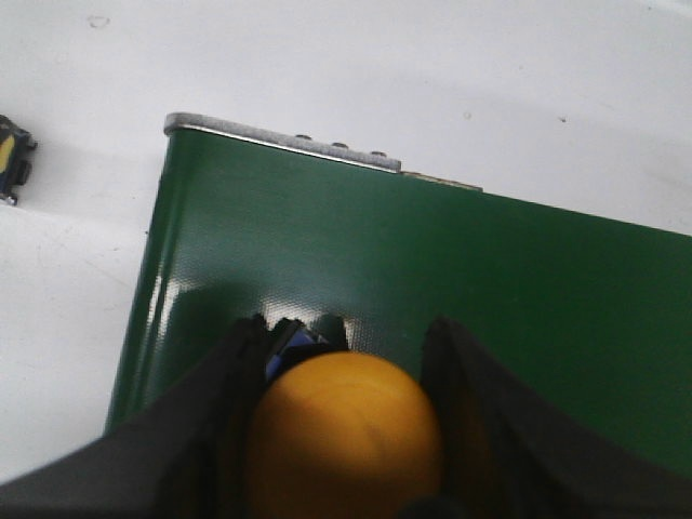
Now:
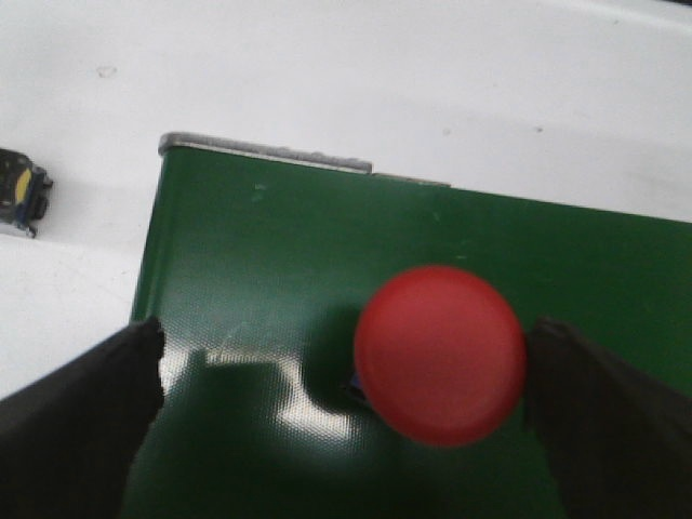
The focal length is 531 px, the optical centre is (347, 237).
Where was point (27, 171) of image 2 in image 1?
[11, 136]
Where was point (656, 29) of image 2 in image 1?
[691, 19]
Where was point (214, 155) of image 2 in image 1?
[227, 139]
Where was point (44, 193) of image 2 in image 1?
[27, 156]
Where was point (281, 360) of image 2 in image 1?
hidden
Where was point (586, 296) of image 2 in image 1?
[610, 315]
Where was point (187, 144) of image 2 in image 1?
[198, 127]
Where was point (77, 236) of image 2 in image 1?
[63, 206]
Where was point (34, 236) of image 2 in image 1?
[15, 203]
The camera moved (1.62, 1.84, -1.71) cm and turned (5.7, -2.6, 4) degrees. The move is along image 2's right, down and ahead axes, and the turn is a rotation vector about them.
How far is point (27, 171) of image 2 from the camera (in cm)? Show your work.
Match in image 1: (11, 136)
Lens distortion: small
Without the rotation = (11, 136) rotated by (-5.7, 2.6, -4) degrees = (43, 214)
Disparity in y = 214 - 171 = 43 px
Pixels from centre = 214 - 237 = -23 px
Depth = (focal length * move down - pixels from centre * move ahead) / disparity = (531 * 1.84 - (-23) * (-1.71)) / 43 = (977.04 - 39.33) / 43 = 937.71 / 43 = 21.8 cm
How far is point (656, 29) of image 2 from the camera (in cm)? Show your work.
Match in image 1: (691, 19)
Lens distortion: small
Without the rotation = (691, 19) rotated by (-5.7, 2.6, -4) degrees = (698, 49)
Disparity in x = 698 - 656 = 42 px
Pixels from centre = 698 - 347 = 351 px
Depth = (focal length * move right - pixels from centre * move ahead) / disparity = (531 * 1.62 - 351 * (-1.71)) / 42 = (860.22 - (-600.21)) / 42 = 1460.43 / 42 = 34.8 cm
